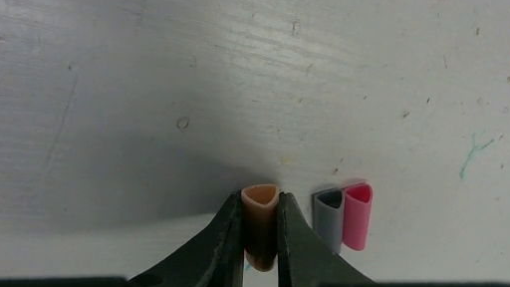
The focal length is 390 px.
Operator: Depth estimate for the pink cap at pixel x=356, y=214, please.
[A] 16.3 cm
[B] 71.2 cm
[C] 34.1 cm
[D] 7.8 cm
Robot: A
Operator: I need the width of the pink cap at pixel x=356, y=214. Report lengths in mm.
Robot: 11 mm
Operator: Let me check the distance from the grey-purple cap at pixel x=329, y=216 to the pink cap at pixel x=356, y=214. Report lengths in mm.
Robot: 13 mm
